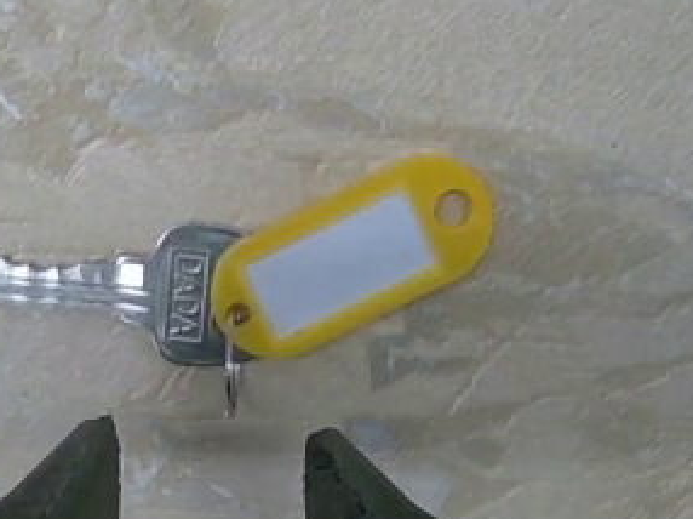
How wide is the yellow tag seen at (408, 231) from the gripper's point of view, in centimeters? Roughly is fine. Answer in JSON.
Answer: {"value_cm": 2}
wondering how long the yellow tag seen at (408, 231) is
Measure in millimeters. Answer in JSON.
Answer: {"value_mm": 49}
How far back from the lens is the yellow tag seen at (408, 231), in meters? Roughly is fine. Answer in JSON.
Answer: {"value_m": 0.16}
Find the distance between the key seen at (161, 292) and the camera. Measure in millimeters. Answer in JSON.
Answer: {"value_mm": 164}
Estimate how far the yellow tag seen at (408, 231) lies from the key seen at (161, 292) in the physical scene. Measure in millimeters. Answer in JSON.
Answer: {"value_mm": 43}
